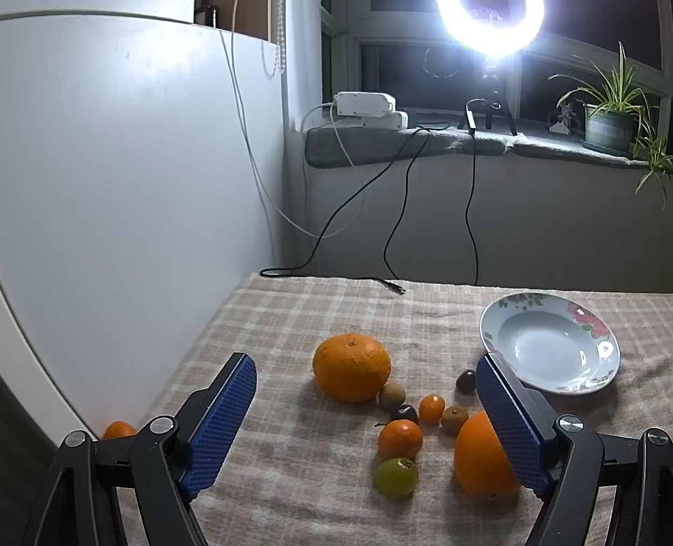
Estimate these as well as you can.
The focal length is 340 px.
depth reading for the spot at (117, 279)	27.8cm.
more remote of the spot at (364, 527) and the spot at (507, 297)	The spot at (507, 297).
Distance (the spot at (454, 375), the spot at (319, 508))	19.8cm.
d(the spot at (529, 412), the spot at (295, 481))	22.7cm.
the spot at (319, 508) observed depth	21.2cm.
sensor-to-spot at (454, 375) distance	32.9cm.
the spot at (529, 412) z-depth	7.3cm.
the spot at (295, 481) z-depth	23.6cm.
